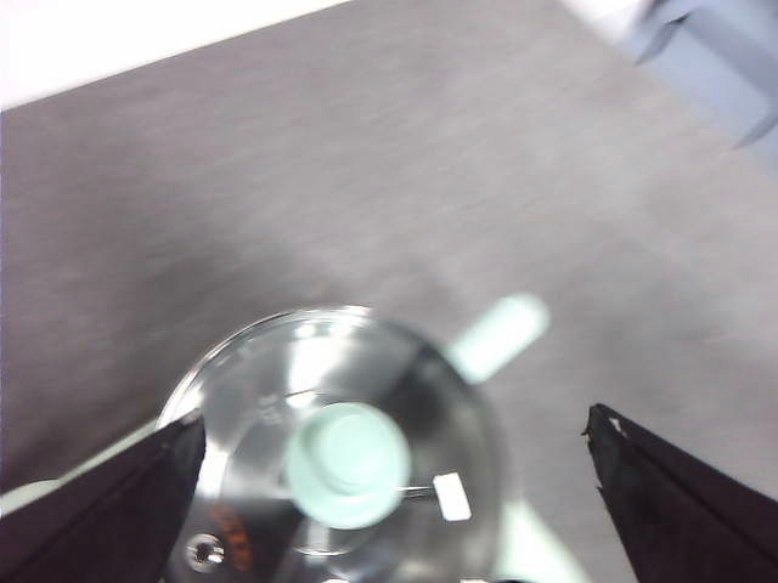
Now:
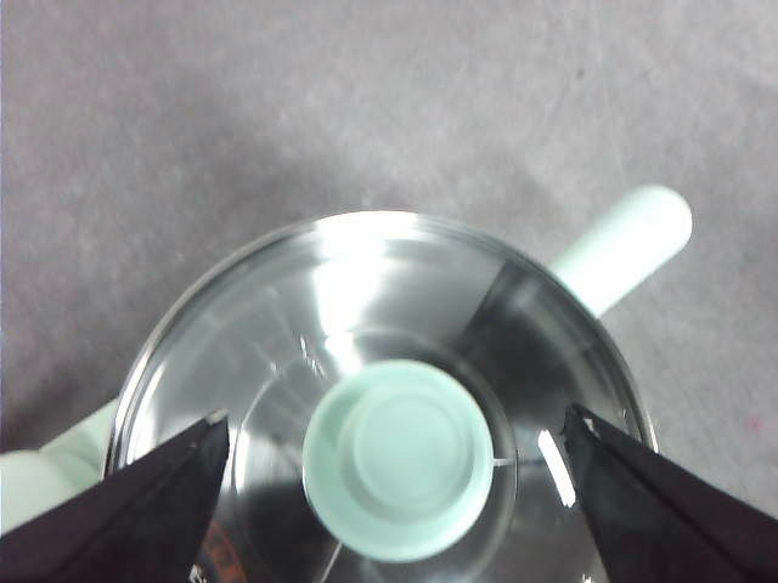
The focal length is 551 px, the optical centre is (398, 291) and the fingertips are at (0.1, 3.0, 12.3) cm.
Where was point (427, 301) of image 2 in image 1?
[364, 372]
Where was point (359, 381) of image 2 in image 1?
[323, 413]
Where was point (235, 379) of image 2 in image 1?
[230, 420]
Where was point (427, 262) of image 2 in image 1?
[366, 344]
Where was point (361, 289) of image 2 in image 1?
[321, 361]
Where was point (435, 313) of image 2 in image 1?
[369, 381]
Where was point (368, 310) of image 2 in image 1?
[325, 376]
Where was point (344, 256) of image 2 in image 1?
[311, 337]
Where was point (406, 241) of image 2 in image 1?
[353, 327]
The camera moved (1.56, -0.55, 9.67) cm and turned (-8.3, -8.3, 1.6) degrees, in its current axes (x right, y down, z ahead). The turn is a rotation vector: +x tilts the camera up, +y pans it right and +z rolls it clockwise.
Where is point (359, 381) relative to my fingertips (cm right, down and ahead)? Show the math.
In image 1: (323, 413)
Lens distortion: small
Corrected for the turn = (323, 413) rotated by (8.3, 8.3, -1.6) degrees = (406, 331)
Disparity in y = 331 - 381 = -50 px
Pixels from centre = 331 - 291 = 40 px
Depth = (focal length * move down - pixels from centre * move ahead) / disparity = (551 * (-0.55) - 40 * 9.67) / (-50) = (-303.05 - 386.8) / (-50) = -689.85 / (-50) = 13.8 cm
Right of the camera = (x - centre x) * depth / focal length = (359 - 398) * 13.8 / 551 = -1.0 cm
Down from the camera = (y - centre y) * depth / focal length = (381 - 291) * 13.8 / 551 = 2.3 cm
From the fingertips = (right, down, depth) - fingertips = (-1.0, 2.3, 13.8) - (0.1, 3.0, 12.3) = (-1.1, -0.7, 1.5) cm
Would the fingertips close on that exact spot? no
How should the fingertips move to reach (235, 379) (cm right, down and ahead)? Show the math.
In image 1: (230, 420)
Lens distortion: small
Corrected for the turn = (230, 420) rotated by (8.3, 8.3, -1.6) degrees = (319, 338)
Disparity in x = 319 - 235 = 84 px
Pixels from centre = 319 - 398 = -79 px
Depth = (focal length * move right - pixels from centre * move ahead) / disparity = (551 * 1.56 - (-79) * 9.67) / 84 = (859.56 - (-763.93)) / 84 = 1623.49 / 84 = 19.3 cm
Right of the camera = (x - centre x) * depth / focal length = (235 - 398) * 19.3 / 551 = -5.7 cm
Down from the camera = (y - centre y) * depth / focal length = (379 - 291) * 19.3 / 551 = 3.1 cm
From the fingertips = (right, down, depth) - fingertips = (-5.7, 3.1, 19.3) - (0.1, 3.0, 12.3) = (-5.8, 0.1, 7.0) cm
Would the fingertips close on that exact spot? no
